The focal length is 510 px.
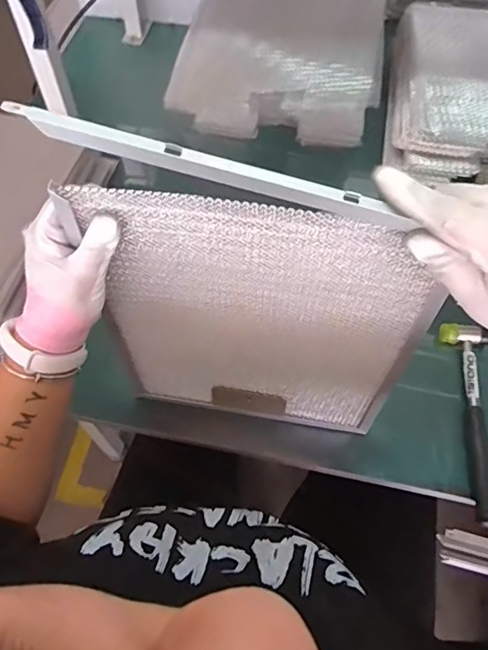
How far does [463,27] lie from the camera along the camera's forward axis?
0.833 m

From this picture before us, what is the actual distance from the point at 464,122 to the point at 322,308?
474 millimetres

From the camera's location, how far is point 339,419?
580 mm

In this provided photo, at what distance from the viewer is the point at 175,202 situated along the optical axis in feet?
1.119

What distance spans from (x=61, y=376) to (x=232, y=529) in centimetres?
18.7

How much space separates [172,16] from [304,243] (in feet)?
2.748

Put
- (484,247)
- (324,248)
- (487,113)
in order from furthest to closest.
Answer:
1. (487,113)
2. (324,248)
3. (484,247)

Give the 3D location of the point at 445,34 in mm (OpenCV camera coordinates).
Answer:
(331, -478, 829)

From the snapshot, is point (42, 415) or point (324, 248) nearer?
point (324, 248)

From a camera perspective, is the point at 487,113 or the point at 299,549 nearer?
the point at 299,549

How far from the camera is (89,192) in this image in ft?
1.124

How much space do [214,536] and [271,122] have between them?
674 mm

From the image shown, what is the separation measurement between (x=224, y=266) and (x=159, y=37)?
81.0 cm

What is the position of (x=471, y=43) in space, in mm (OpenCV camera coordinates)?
(366, -455, 814)

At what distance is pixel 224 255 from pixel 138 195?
0.251 feet

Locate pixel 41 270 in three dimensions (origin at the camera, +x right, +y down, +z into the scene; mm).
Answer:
(-151, -41, 375)

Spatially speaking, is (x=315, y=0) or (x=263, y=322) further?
(x=315, y=0)

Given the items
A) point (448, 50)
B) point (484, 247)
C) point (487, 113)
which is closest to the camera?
point (484, 247)

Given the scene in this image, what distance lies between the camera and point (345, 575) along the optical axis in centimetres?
32.7

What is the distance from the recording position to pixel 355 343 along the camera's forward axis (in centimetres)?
44.2

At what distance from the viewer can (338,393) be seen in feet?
1.774

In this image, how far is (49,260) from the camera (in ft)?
1.212

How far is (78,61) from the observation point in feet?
3.250
